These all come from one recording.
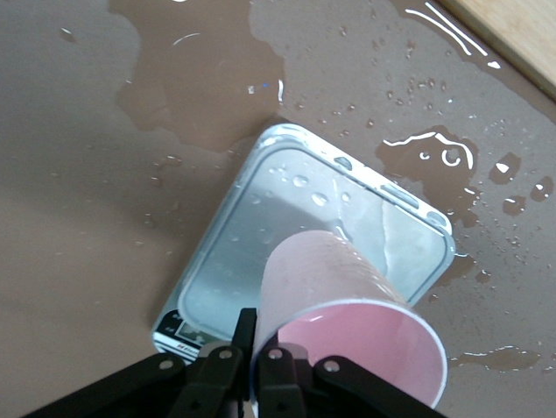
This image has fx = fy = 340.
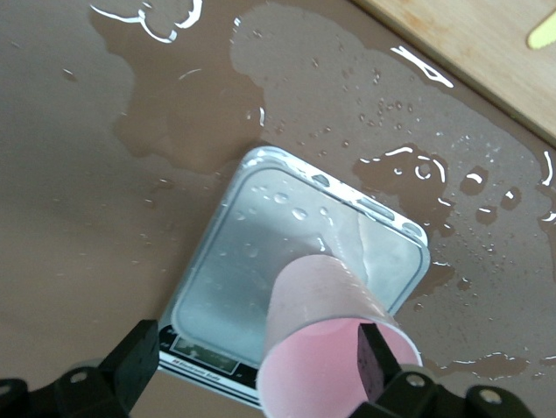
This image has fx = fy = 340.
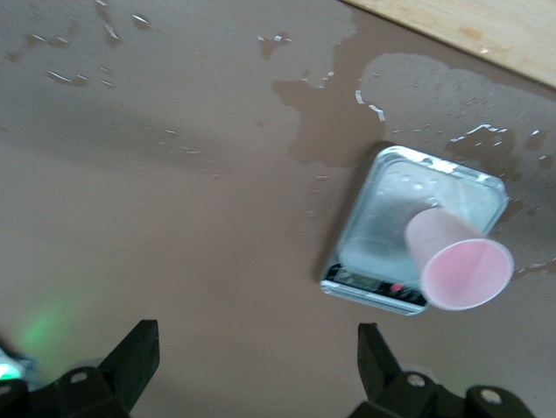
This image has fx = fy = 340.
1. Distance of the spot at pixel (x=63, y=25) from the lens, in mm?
334 millimeters
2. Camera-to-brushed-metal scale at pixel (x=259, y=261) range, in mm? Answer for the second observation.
225 millimeters
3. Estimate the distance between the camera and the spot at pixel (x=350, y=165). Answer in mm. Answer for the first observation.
201 millimeters
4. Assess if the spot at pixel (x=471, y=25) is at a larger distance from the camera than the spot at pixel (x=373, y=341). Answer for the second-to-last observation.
yes
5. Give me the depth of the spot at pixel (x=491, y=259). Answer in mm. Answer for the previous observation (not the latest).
273 millimeters
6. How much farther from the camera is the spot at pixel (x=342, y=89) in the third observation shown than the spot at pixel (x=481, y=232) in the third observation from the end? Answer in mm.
94 millimeters
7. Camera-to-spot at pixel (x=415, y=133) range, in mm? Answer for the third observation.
362 millimeters
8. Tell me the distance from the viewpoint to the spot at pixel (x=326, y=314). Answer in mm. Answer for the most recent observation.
481 millimeters
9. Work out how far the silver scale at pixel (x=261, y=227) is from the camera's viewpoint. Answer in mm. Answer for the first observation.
205 millimeters
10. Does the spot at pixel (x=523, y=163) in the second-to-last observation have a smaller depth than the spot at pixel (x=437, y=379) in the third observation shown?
yes
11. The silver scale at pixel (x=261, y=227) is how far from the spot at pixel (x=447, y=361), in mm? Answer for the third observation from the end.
226 millimeters
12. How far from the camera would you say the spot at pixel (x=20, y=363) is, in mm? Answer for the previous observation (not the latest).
295 millimeters
